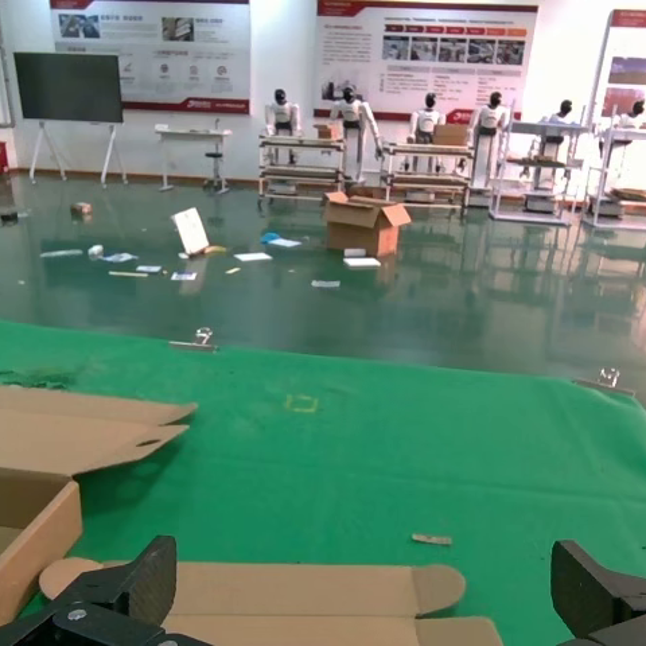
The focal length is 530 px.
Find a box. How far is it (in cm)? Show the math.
Position in the image: (364, 222)
Edge pixels: (324, 218), (397, 231)
Size in pixels = sqrt((397 - 324)^2 + (231 - 218)^2) = 74 px
True size ≈ 61.8 cm
Depth = focal length * true size / size in pixels = 530 * 61.8 / 74 = 442.6 cm
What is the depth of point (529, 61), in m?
5.447
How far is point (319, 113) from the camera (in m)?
6.042
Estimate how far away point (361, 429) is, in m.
0.611
